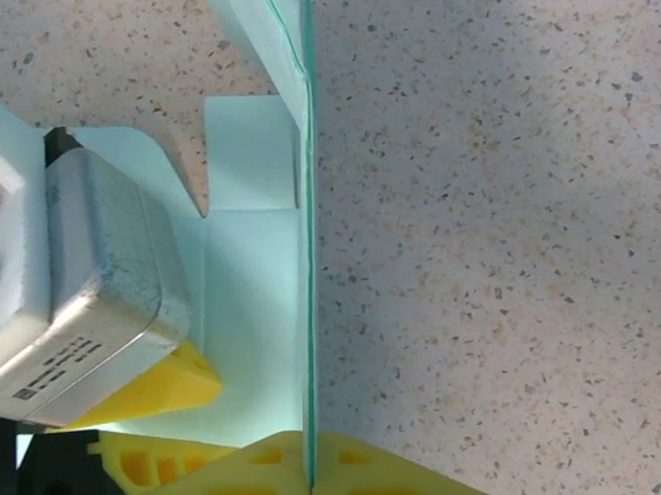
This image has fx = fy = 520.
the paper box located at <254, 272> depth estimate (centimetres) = 21
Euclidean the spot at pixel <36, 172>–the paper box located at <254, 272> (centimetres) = 12
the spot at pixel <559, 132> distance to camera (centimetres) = 22
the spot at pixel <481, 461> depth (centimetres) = 21
